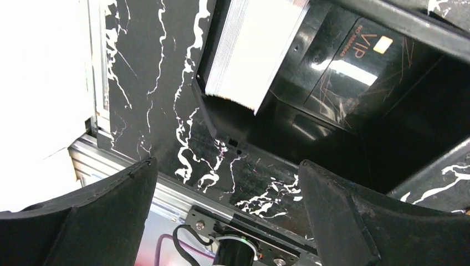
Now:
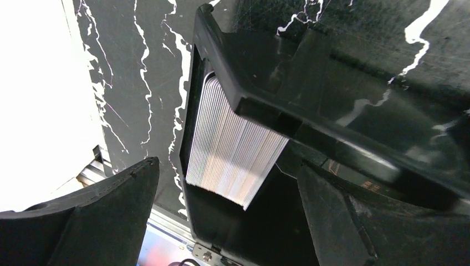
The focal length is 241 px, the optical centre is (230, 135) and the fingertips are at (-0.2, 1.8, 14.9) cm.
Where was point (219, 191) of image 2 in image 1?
[234, 97]
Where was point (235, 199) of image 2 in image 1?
[247, 104]
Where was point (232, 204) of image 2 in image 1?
[244, 111]
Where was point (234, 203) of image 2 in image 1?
[247, 108]
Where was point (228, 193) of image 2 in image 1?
[244, 94]
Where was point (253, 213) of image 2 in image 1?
[260, 123]
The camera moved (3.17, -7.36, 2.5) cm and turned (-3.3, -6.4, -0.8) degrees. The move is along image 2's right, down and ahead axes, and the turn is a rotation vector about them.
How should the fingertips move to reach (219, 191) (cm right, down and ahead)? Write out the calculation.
In image 1: (234, 97)
Lens distortion: small
With the camera's turn undone = (234, 97) rotated by (3.3, 6.4, 0.8) degrees = (262, 82)
Parallax in y = 82 - 191 = -109 px
Pixels from centre = 82 - 135 = -53 px
Depth = (focal length × move down - pixels from centre × move ahead) / parallax = (241 × (-7.36) - (-53) × 2.5) / (-109) = (-1773.76 - (-132.5)) / (-109) = -1641.26 / (-109) = 15.1 cm
Right of the camera = (x - centre x) × depth / focal length = (219 - 230) × 15.1 / 241 = -0.7 cm
Down from the camera = (y - centre y) × depth / focal length = (191 - 135) × 15.1 / 241 = 3.5 cm
From the fingertips = (right, down, depth) - fingertips = (-0.7, 3.5, 15.1) - (-0.2, 1.8, 14.9) = (-0.5, 1.7, 0.2) cm
Would the fingertips close on that exact spot? maybe
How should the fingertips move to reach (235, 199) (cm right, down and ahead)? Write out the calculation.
In image 1: (247, 104)
Lens distortion: small
With the camera's turn undone = (247, 104) rotated by (3.3, 6.4, 0.8) degrees = (275, 90)
Parallax in y = 90 - 199 = -109 px
Pixels from centre = 90 - 135 = -45 px
Depth = (focal length × move down - pixels from centre × move ahead) / parallax = (241 × (-7.36) - (-45) × 2.5) / (-109) = (-1773.76 - (-112.5)) / (-109) = -1661.26 / (-109) = 15.2 cm
Right of the camera = (x - centre x) × depth / focal length = (235 - 230) × 15.2 / 241 = 0.3 cm
Down from the camera = (y - centre y) × depth / focal length = (199 - 135) × 15.2 / 241 = 4.0 cm
From the fingertips = (right, down, depth) - fingertips = (0.3, 4.0, 15.2) - (-0.2, 1.8, 14.9) = (0.5, 2.2, 0.3) cm
Would the fingertips close on that exact spot? maybe
